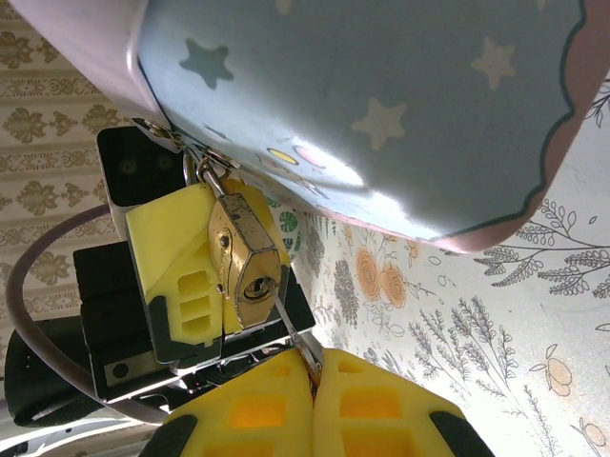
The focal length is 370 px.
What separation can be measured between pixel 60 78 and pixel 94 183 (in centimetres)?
21.3

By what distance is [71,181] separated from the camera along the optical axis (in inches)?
29.15

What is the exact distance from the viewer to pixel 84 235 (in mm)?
754

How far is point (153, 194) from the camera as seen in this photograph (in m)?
0.195

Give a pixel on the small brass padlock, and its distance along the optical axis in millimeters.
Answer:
[244,249], 94 millimeters

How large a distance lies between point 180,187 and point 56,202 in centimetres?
68.8

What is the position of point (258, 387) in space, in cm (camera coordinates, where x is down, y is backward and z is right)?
(3.1, -7.2, -1.0)

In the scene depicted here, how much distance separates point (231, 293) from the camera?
0.101 m

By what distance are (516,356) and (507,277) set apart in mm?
33

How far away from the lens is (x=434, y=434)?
0.058 meters

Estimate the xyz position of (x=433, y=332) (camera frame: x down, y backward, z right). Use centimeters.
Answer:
(5.9, -20.9, 7.1)

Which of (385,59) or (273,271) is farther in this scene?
(273,271)

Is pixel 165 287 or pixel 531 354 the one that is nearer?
pixel 165 287

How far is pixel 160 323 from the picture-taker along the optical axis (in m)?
0.128

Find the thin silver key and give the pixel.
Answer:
(303, 342)

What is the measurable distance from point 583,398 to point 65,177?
0.857m

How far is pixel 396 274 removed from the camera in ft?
0.789

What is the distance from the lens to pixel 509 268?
14.9cm

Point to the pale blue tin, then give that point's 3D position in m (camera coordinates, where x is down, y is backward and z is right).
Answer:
(381,105), at (-0.015, -0.044, 0.009)

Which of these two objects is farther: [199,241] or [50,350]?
[50,350]
